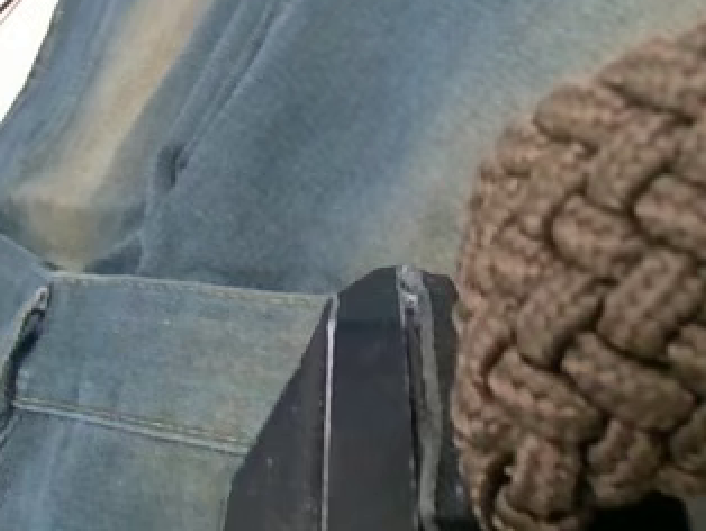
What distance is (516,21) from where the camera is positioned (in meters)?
0.219

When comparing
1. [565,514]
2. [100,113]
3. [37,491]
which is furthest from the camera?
[100,113]

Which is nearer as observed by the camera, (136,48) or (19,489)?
(19,489)

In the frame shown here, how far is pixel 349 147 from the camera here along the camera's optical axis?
0.240m

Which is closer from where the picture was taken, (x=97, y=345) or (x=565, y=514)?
(x=565, y=514)

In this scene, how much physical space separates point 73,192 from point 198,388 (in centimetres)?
19.0

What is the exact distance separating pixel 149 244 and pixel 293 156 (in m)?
0.056

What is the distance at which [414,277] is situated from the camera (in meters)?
0.083

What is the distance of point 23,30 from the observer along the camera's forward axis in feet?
2.037

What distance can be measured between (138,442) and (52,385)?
4.9 centimetres

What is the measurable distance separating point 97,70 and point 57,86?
5.0 cm

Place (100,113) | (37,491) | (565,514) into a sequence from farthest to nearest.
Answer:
(100,113)
(37,491)
(565,514)

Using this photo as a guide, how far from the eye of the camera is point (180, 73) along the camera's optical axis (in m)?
0.366

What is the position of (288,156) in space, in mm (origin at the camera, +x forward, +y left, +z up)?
(254, 18, 31)

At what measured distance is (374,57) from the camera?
25.4 centimetres

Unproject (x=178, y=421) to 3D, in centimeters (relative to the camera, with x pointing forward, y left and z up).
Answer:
(21.7, 4.3, -3.8)

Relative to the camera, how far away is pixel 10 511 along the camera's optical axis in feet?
0.796

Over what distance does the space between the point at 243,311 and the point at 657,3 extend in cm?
12.2

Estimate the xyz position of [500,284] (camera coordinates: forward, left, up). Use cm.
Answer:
(6.1, -1.0, -0.1)

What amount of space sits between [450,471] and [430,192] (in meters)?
0.155

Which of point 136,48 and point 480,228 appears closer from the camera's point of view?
point 480,228

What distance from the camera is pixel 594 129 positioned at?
61 millimetres

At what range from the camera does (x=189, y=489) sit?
0.674 feet
